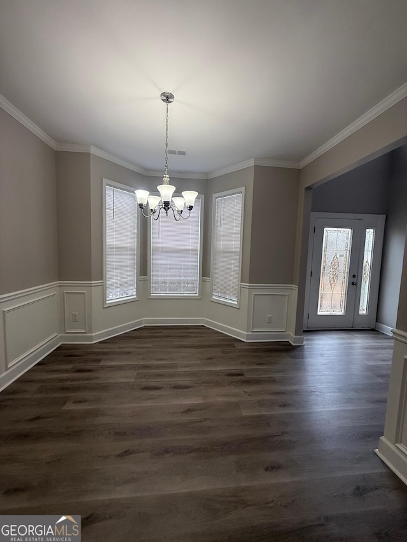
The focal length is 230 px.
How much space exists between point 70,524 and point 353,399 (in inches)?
102

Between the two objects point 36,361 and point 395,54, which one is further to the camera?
point 36,361

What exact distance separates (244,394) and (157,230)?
3118 mm

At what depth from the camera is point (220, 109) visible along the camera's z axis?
2.36 metres

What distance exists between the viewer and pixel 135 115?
250cm

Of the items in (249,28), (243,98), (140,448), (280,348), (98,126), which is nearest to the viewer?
(249,28)

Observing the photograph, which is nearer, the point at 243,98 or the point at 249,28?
the point at 249,28

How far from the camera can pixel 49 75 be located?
6.40 feet

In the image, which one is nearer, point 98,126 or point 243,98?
point 243,98

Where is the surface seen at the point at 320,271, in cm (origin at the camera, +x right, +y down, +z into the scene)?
(227, 0, 445)

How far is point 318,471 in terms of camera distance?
1603 millimetres

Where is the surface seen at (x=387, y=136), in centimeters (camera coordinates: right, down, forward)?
(168, -123, 209)

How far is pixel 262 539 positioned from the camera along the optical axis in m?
1.22

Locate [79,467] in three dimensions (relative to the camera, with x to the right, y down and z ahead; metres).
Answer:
(-0.85, 1.35, 1.57)

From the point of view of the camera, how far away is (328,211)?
14.4 feet

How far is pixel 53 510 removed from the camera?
131 centimetres

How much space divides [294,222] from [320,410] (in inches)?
106

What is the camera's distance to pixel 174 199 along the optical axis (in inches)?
97.6

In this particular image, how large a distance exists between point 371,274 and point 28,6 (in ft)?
18.8

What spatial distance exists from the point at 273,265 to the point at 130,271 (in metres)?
2.51

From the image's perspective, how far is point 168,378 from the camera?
270cm

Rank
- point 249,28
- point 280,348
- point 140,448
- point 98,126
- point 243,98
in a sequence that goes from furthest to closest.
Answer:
point 280,348 > point 98,126 > point 243,98 > point 140,448 > point 249,28

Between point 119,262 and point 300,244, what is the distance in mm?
3019
